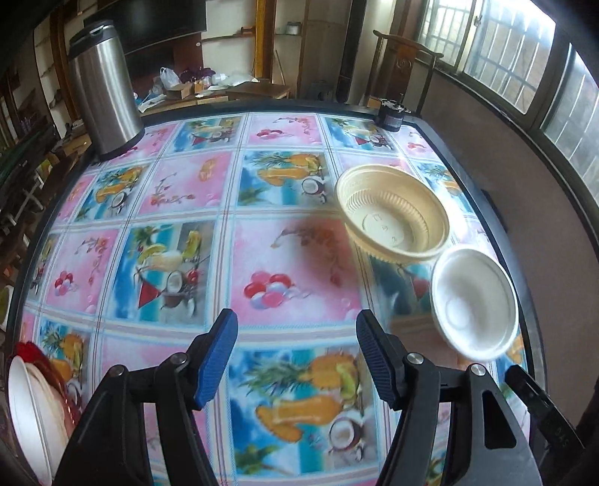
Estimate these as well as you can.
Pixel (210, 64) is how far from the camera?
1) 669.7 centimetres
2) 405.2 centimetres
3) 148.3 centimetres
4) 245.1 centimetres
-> 3
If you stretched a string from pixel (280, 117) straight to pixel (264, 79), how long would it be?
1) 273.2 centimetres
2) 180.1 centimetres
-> 2
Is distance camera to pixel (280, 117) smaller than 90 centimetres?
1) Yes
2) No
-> 1
